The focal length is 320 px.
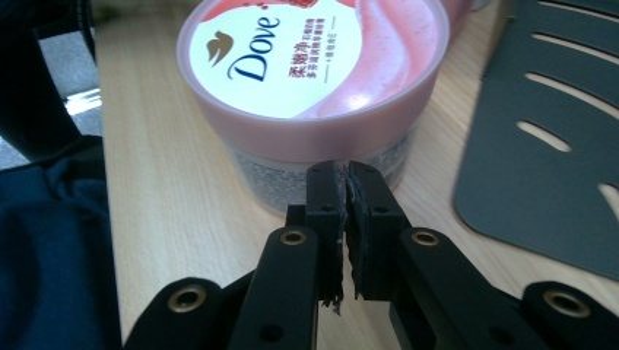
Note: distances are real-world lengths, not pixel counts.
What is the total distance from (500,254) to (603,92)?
120 millimetres

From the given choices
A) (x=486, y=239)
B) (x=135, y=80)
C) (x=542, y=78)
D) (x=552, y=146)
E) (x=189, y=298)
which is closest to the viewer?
(x=189, y=298)

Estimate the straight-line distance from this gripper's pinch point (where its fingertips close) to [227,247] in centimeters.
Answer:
6.3

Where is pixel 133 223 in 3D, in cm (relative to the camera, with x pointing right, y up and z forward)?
(-8.6, -2.4, 15.6)

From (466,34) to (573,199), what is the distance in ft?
0.418

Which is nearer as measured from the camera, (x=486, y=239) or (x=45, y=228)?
(x=486, y=239)

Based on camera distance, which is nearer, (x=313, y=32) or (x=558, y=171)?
(x=313, y=32)

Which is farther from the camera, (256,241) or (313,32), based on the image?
(256,241)

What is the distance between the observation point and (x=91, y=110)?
3.460 ft

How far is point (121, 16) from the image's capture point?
26.4 centimetres

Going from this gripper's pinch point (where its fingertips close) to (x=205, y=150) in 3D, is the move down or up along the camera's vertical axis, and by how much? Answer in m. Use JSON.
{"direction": "up", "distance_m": 0.020}

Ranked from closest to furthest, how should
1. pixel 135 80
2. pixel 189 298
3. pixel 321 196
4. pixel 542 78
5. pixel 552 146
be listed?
pixel 189 298, pixel 321 196, pixel 552 146, pixel 542 78, pixel 135 80

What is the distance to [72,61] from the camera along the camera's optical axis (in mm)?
1209

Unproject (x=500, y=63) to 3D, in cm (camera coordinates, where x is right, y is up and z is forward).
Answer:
(11.7, 6.8, 19.2)

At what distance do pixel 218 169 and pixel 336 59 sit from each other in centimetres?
10.0

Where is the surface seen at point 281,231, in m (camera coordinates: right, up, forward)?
(-0.006, -0.013, 0.073)

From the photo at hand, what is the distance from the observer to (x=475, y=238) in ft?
0.450

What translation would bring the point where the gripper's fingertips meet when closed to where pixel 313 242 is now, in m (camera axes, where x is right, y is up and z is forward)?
(-0.008, -0.008, -0.044)

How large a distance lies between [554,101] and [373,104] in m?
0.137

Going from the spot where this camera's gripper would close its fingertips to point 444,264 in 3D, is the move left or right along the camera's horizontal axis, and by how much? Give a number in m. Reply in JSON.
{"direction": "right", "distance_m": 0.018}

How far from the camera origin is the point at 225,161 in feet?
0.564

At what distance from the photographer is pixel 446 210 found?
5.72 inches

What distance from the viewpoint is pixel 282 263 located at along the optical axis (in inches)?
2.48

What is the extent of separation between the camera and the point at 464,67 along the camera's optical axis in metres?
0.194

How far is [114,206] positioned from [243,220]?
70 millimetres

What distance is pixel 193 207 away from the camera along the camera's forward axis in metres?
0.158

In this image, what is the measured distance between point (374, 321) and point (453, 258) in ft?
0.238
